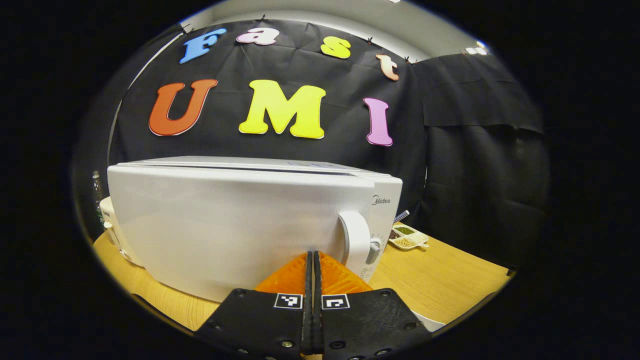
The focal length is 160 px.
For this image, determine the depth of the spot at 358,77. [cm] 64.8 cm
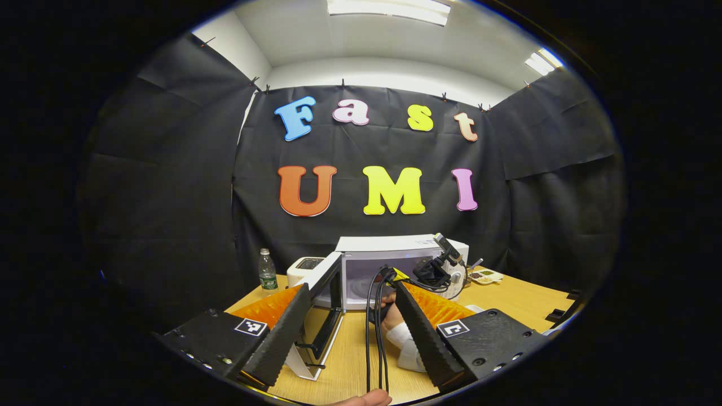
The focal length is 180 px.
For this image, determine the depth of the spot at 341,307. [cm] 43.6 cm
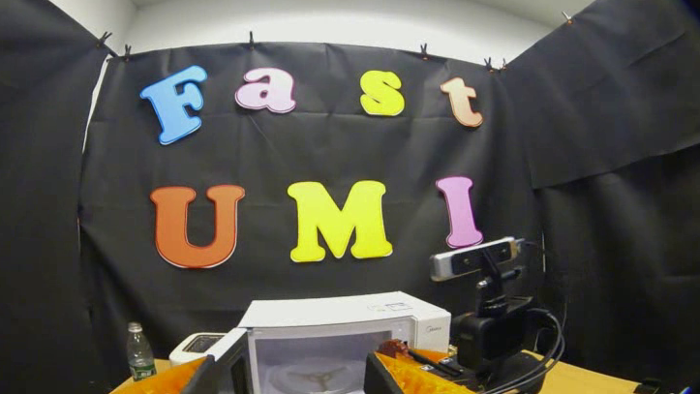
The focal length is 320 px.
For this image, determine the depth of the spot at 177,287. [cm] 79.4 cm
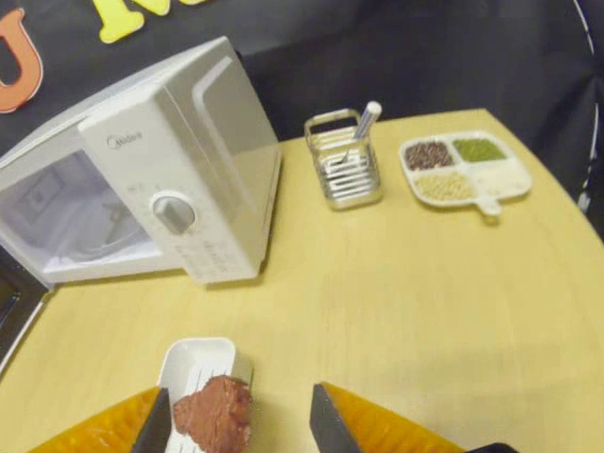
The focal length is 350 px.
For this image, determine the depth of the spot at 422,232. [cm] 36.4 cm
